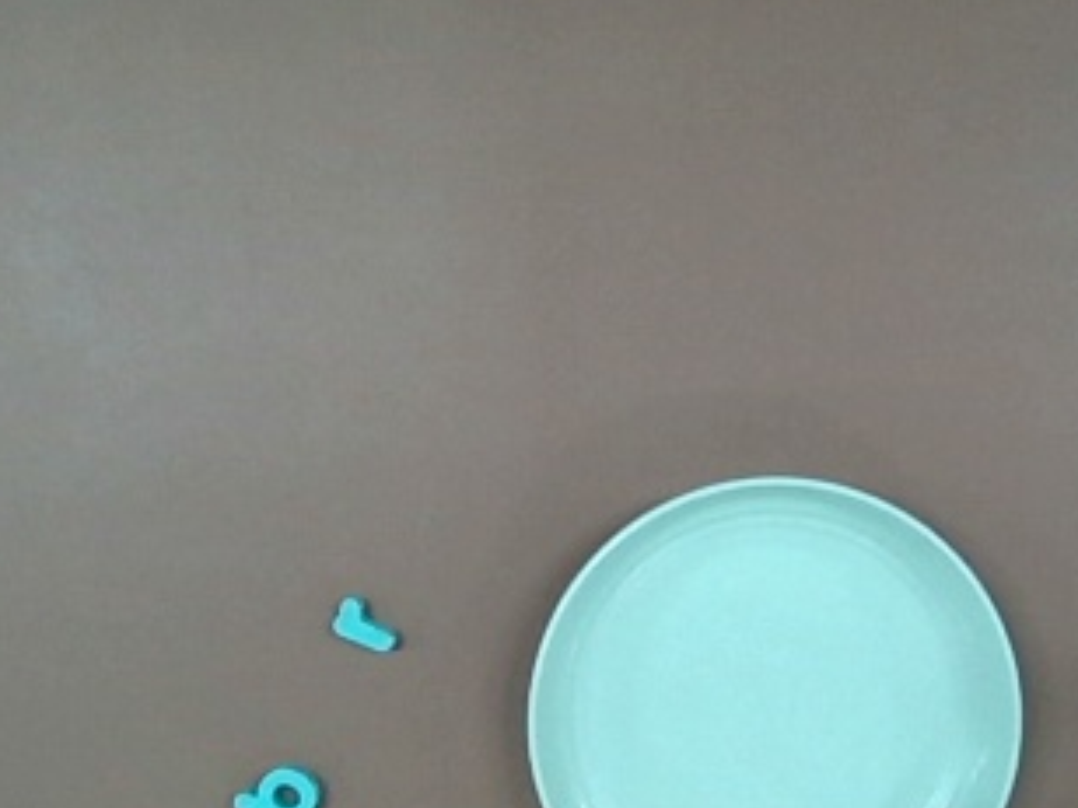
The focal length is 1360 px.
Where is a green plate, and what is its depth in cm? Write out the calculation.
Position in the image: (775, 722)
Endpoints: (526, 720), (1023, 720)
Apparent size = 1023 - 526 = 497 px
Real size: about 20.0 cm
Distance from the camera = focal length * real size / apparent size = 1360 * 20.0 / 497 = 54.7 cm
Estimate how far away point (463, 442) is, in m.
0.559
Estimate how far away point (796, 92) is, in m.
0.552
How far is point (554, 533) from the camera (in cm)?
56.2
